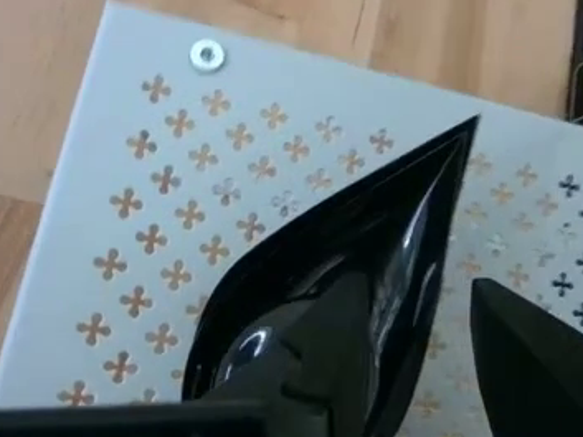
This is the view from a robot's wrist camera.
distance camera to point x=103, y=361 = 5.4 in.
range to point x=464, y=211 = 6.1 in.
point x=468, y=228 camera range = 6.0 in.
